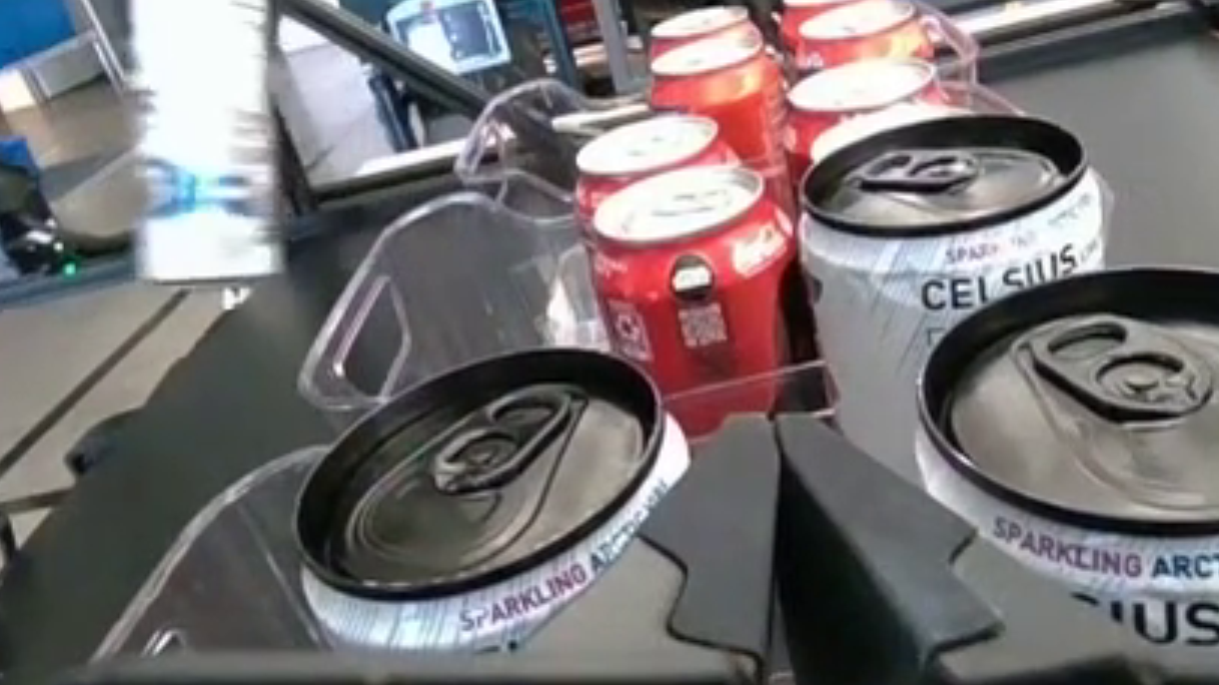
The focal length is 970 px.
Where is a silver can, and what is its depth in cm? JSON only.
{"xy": [953, 208], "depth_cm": 17.3}
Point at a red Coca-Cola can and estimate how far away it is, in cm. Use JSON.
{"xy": [665, 142], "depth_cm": 35.5}
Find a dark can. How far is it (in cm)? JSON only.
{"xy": [1172, 440], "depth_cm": 11.0}
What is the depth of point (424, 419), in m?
0.150
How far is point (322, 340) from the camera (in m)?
0.328
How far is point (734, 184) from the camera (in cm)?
29.8
